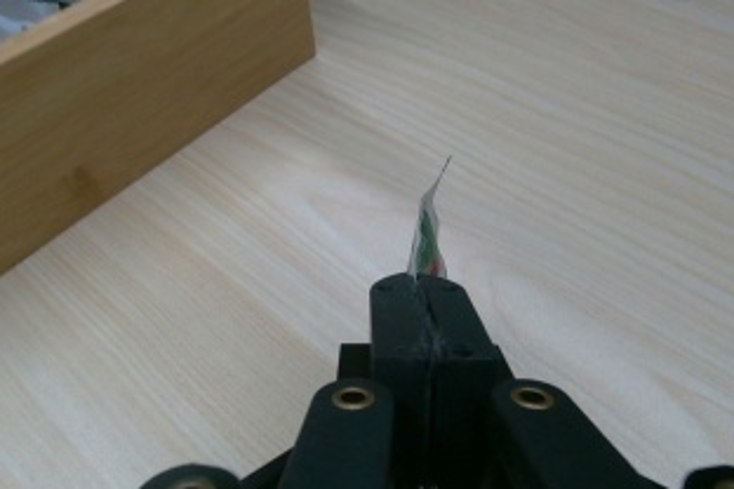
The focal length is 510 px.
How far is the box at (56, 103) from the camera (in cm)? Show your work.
Physical size ≈ 7.3 cm
Endpoints: (10, 37), (118, 191)
Size in pixels = √((118 − 10)² + (191 − 37)²) = 188 px
Distance from the camera = focal length × physical size ÷ size in pixels = 510 × 7.3 ÷ 188 = 19.8 cm
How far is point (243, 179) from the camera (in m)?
0.242
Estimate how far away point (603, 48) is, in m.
0.285
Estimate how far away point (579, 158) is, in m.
0.240
